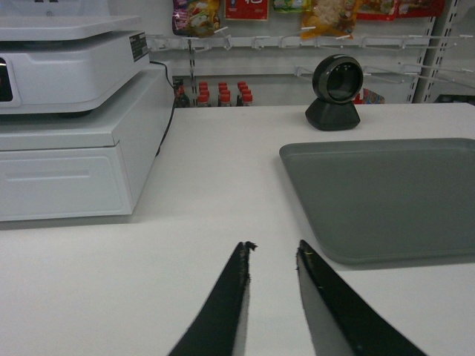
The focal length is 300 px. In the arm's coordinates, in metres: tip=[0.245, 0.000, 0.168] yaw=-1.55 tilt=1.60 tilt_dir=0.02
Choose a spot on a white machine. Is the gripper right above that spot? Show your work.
White machine: pixel (74, 119)
Going straight down, the gripper lands: below the picture
Error right in the picture ~ -0.179 m
Error up in the picture ~ 0.223 m
Picture right, in the arm's axes = (cos(yaw), sin(yaw)) = (cos(-1.55), sin(-1.55)) = (0.021, -1.000)
Picture up, in the arm's axes = (-sin(yaw), cos(yaw)) = (1.000, 0.021)
Move = error right * picture right + error up * picture up = -0.179 * (0.021, -1.000) + 0.223 * (1.000, 0.021) = (0.219, 0.184) m
New position = tip + move = (0.245, 0.000) + (0.219, 0.184) = (0.464, 0.184) m
Distance to move = sqrt(0.219**2 + 0.184**2) = 0.286 m
Lined up (within 0.02 m)? 0.286 >= 0.02, so no
